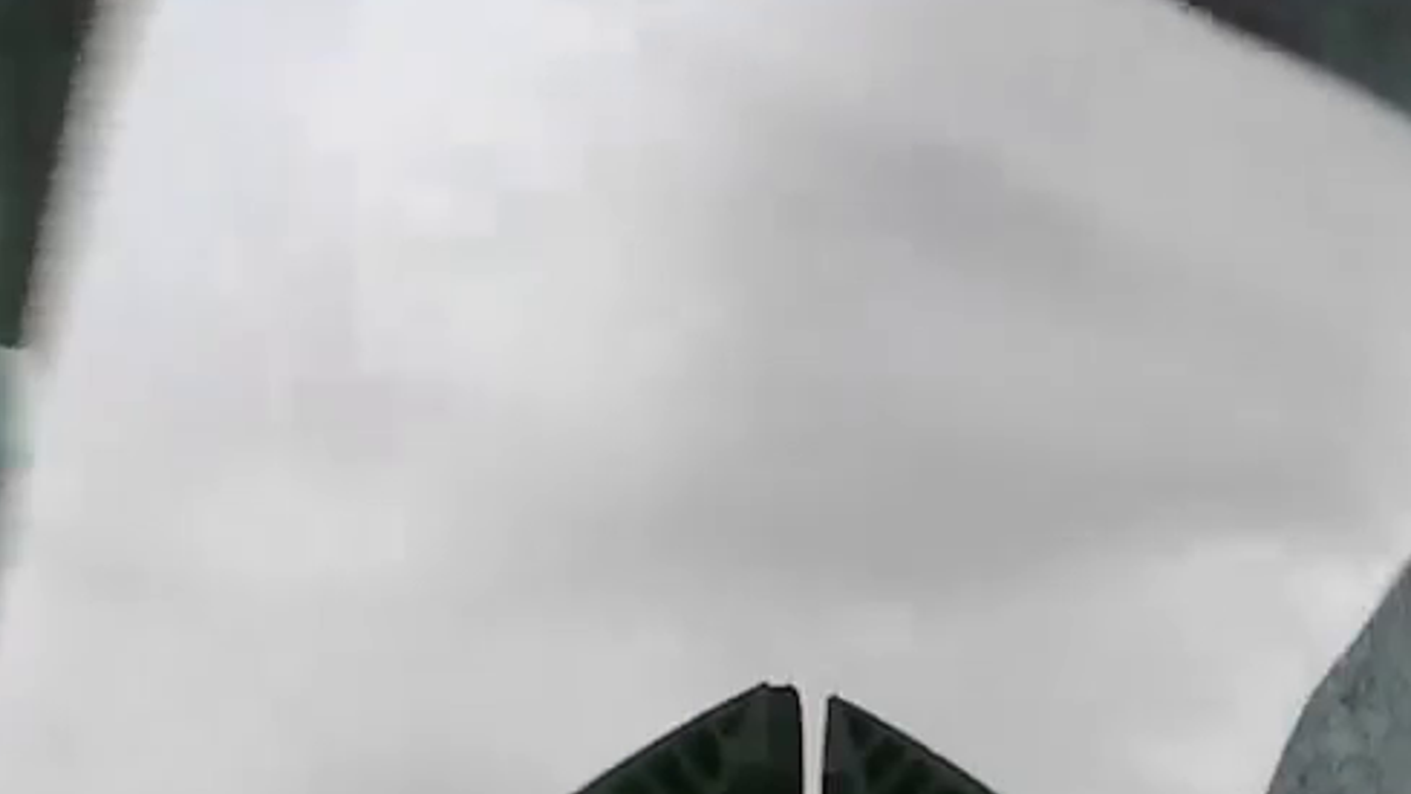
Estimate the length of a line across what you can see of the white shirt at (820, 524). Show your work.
Actual size ≈ 19.6 cm
Edges: (27, 347), (1347, 643)
Size in the image = √((1347 − 27)² + (643 − 347)²) = 1353 px
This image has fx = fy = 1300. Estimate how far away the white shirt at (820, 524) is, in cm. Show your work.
Depth = focal length × actual size / size in the image = 1300 × 19.6 / 1353 = 18.8 cm
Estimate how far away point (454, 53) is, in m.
0.171
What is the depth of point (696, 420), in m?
0.187
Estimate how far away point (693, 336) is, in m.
0.184
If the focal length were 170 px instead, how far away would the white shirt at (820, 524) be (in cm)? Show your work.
Depth = focal length × actual size / size in the image = 170 × 19.6 / 1353 = 2.5 cm
